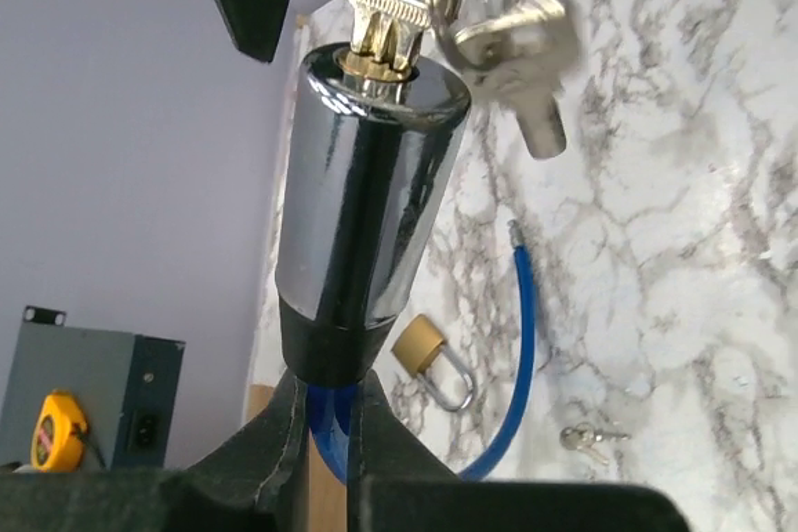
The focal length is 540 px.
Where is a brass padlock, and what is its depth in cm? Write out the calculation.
Pixel: (421, 342)
Endpoints: (405, 330), (469, 404)
Size in pixels = sqrt((469 - 405)^2 + (404 - 330)^2) = 98 px
Real size: about 10.8 cm
Distance from the camera = focal length * real size / size in pixels = 540 * 10.8 / 98 = 59.5 cm
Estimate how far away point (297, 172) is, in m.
0.092
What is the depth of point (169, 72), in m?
0.754
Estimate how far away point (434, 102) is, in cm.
8.2
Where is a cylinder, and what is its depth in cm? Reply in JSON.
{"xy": [373, 151], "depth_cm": 8.3}
